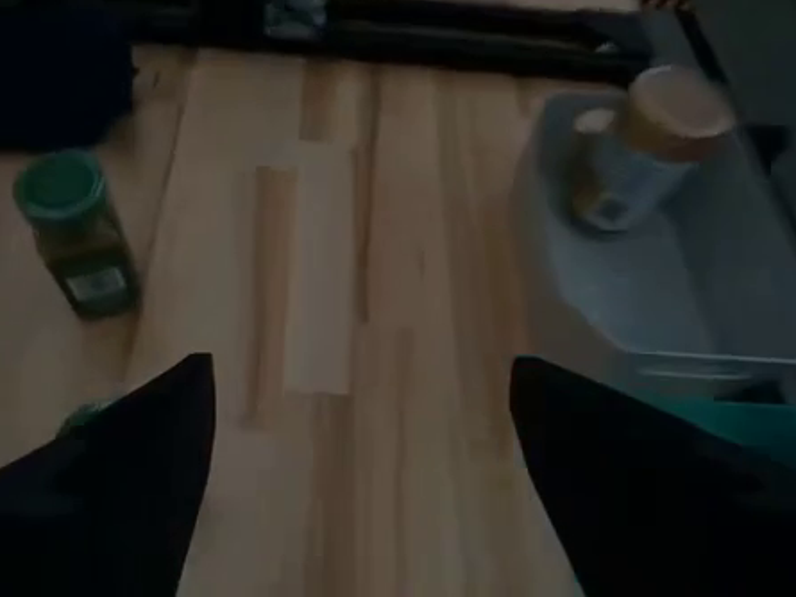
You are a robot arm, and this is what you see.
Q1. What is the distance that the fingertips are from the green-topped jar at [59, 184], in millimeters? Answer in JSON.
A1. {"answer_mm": 238}

